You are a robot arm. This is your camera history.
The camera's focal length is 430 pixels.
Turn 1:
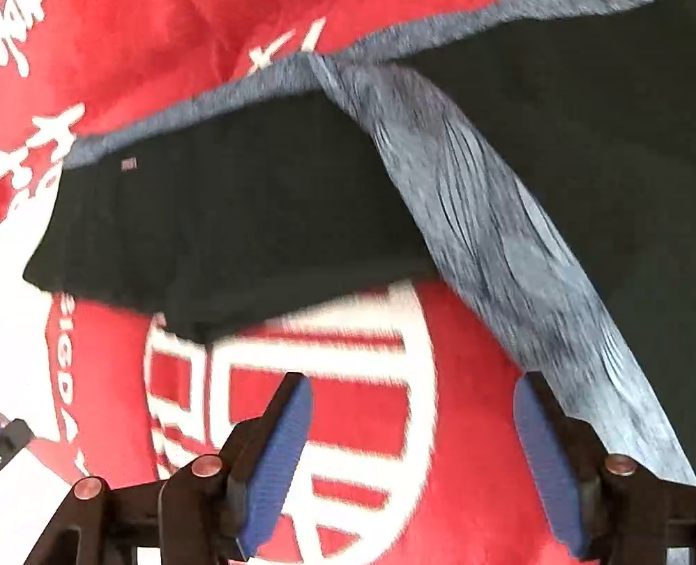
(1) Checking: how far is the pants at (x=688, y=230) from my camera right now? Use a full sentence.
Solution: Relative to the camera, the pants at (x=688, y=230) sit at a depth of 15.2 cm.
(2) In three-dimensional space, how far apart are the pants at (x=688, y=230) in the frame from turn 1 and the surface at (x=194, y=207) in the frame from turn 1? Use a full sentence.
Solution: The distance from the pants at (x=688, y=230) in the frame from turn 1 to the surface at (x=194, y=207) in the frame from turn 1 is 32.6 cm.
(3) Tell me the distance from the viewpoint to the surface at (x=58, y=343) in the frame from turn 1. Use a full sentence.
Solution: Relative to the camera, the surface at (x=58, y=343) in the frame from turn 1 sits at a depth of 40.3 cm.
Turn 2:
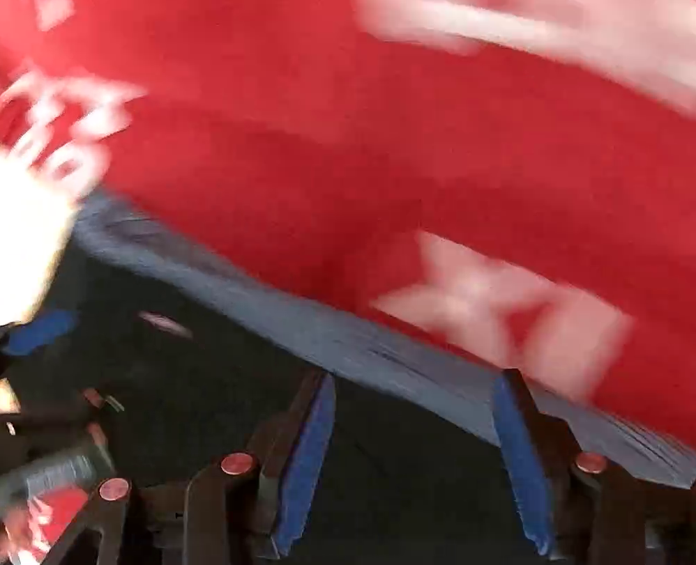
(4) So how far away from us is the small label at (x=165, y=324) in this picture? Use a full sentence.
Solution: The small label at (x=165, y=324) is at a depth of 25.0 cm.
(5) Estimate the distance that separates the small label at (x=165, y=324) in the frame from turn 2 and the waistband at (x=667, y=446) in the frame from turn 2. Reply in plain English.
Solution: Straight-line distance, the small label at (x=165, y=324) in the frame from turn 2 to the waistband at (x=667, y=446) in the frame from turn 2: 26.9 cm.
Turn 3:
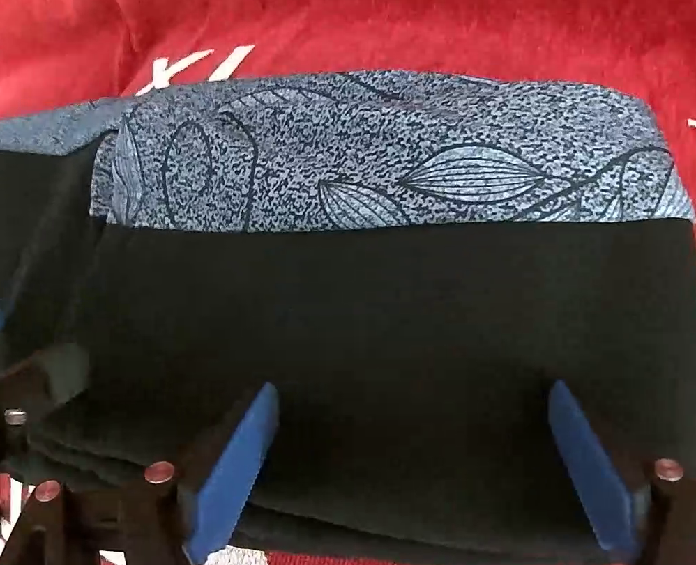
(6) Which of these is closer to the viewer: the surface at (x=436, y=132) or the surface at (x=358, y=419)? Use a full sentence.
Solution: In this photo, of the surface at (x=436, y=132) and the surface at (x=358, y=419), the one closer to the camera is the surface at (x=358, y=419).
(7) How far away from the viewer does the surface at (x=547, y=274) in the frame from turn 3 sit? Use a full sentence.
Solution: Seen from the camera, the surface at (x=547, y=274) in the frame from turn 3 lies at a depth of 13.6 cm.
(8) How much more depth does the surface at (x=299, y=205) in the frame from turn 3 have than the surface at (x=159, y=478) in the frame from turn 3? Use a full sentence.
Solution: Behind the surface at (x=159, y=478) in the frame from turn 3, at a greater camera distance, sits the surface at (x=299, y=205) in the frame from turn 3, by 8.4 cm.
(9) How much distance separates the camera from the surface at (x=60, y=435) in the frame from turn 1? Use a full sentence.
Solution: From the look of it, the surface at (x=60, y=435) in the frame from turn 1 is 39.4 cm from the camera.
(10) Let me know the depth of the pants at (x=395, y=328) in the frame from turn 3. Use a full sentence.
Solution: Relative to the camera, the pants at (x=395, y=328) in the frame from turn 3 sits at a depth of 13.9 cm.
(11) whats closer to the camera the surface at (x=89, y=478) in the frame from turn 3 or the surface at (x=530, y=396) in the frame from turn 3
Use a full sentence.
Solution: Of the surface at (x=89, y=478) in the frame from turn 3 and the surface at (x=530, y=396) in the frame from turn 3, nearest the camera position is the surface at (x=530, y=396) in the frame from turn 3.
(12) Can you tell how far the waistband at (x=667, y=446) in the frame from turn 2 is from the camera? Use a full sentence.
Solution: Measured from the camera, the waistband at (x=667, y=446) in the frame from turn 2 is 12.2 cm away.
